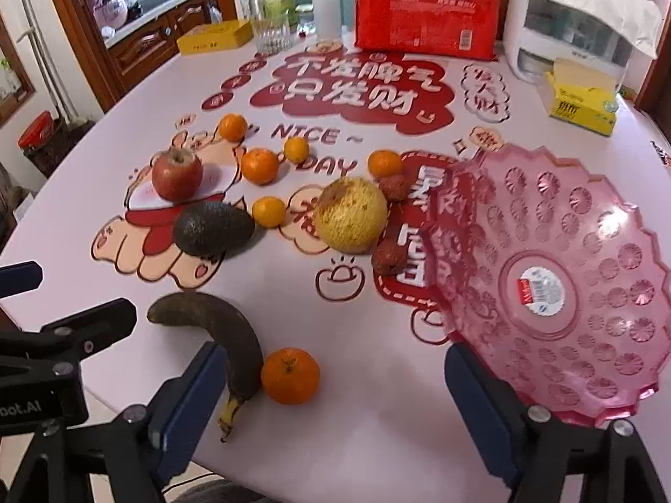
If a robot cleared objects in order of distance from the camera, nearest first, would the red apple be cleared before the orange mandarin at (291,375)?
no
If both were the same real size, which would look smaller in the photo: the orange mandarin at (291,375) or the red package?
the red package
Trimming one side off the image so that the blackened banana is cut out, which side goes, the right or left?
left
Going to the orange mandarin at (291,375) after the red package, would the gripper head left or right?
left
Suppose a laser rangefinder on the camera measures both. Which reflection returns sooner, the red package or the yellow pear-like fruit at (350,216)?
the yellow pear-like fruit
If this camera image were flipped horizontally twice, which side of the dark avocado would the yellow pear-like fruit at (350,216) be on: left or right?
right
